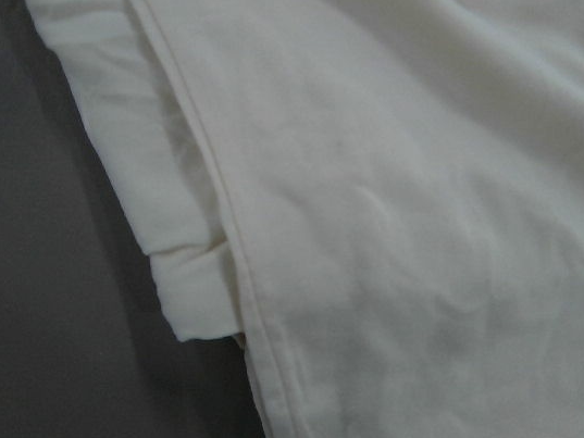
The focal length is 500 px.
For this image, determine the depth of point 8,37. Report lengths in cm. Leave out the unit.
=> 16.1
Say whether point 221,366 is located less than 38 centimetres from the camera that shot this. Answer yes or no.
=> yes
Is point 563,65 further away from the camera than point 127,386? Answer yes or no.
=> yes
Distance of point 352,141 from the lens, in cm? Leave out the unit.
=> 16.3
